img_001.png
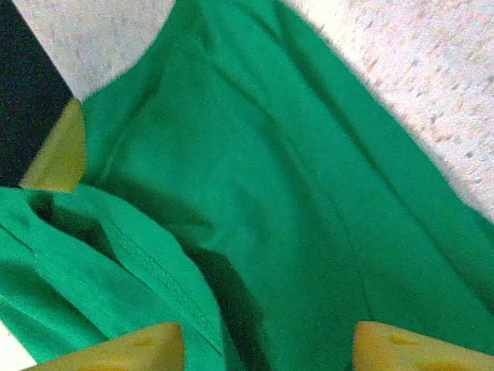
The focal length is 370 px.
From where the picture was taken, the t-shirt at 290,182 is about 0.179 metres away.
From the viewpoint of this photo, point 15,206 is 0.199 metres away.
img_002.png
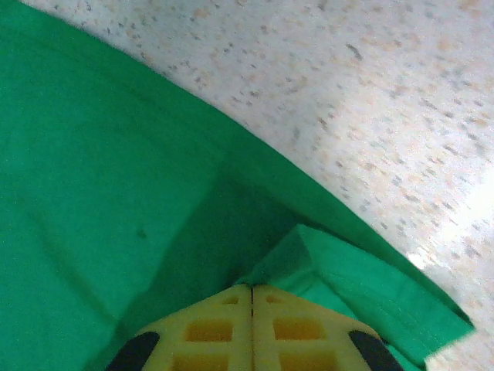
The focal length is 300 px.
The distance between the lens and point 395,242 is 0.141 metres.
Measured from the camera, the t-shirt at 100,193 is 0.165 metres away.
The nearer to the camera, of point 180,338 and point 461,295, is point 180,338.
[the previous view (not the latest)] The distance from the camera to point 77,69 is 0.252 metres.
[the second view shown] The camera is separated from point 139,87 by 0.150 metres.
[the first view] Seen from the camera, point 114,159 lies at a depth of 0.203 metres.
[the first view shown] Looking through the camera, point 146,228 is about 0.171 metres away.
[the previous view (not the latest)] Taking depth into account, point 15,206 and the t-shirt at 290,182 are 0.147 metres apart.
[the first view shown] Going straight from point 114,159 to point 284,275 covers 0.113 metres.
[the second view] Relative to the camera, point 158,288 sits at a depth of 0.169 metres.
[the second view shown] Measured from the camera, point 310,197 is 0.144 metres away.
